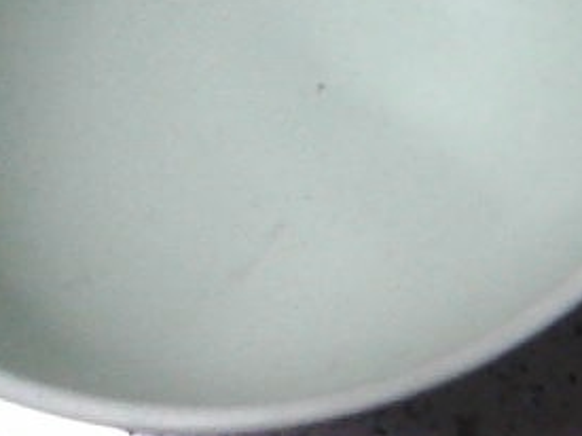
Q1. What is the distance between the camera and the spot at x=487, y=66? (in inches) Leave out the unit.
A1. 6.8

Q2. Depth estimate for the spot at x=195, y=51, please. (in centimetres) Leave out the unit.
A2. 18.2

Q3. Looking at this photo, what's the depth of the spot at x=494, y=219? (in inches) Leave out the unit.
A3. 6.4

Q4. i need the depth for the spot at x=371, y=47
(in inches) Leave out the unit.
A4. 7.0

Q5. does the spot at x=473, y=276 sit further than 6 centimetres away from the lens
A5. yes

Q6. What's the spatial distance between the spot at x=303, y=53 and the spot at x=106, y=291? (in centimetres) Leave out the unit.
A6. 5.4

